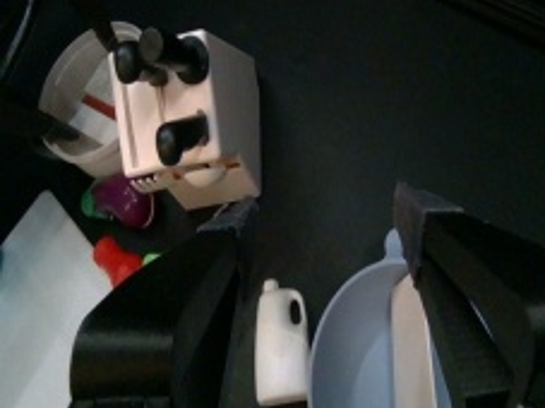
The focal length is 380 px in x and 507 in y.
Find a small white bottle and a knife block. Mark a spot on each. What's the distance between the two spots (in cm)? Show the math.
Small white bottle: at (282, 349), depth ≈ 28.9 cm
Knife block: at (231, 94), depth ≈ 30.1 cm
Offset across the image ≈ 15.4 cm
Depth offset = 30.1 − 28.9 = 1.2 cm
Straight-line distance = √(offset across the image² + depth offset²) = √(15.4² + 1.2²) = 15.4 cm
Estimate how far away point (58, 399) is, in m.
0.324
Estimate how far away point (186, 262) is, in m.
0.095
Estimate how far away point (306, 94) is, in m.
0.395
